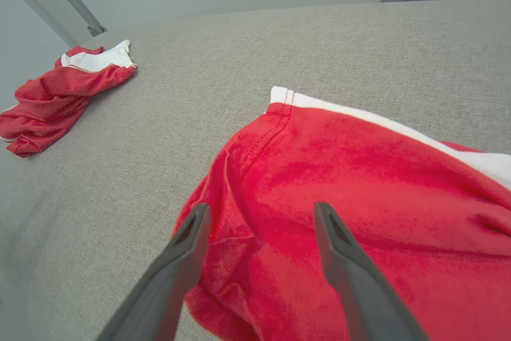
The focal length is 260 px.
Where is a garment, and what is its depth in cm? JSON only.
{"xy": [53, 97], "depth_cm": 30.8}
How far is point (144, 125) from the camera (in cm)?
28.3
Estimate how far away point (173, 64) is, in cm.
32.0
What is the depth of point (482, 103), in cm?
17.3
